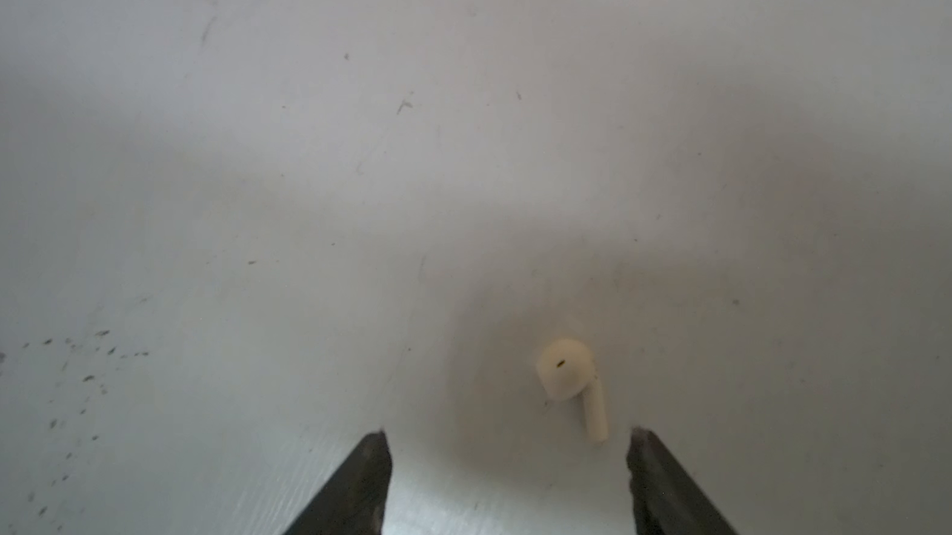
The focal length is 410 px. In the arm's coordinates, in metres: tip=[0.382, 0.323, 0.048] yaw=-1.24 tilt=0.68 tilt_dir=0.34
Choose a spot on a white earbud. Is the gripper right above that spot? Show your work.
White earbud: at (568, 372)
Going straight down, the gripper lands at: (503, 417)
Offset right in the picture ~ 0.020 m
Offset up in the picture ~ 0.013 m
Picture right, in the arm's axes = (cos(yaw), sin(yaw)) = (cos(-1.24), sin(-1.24)) = (0.325, -0.946)
Picture up, in the arm's axes = (-sin(yaw), cos(yaw)) = (0.946, 0.325)
Move = offset right * picture right + offset up * picture up = 0.020 * (0.325, -0.946) + 0.013 * (0.946, 0.325) = (0.019, -0.015) m
New position = tip + move = (0.382, 0.323) + (0.019, -0.015) = (0.401, 0.308) m
Distance to move = sqrt(0.019**2 + (-0.015)**2) = 0.024 m
Lined up (within 0.02 m)? 0.024 >= 0.02, so no
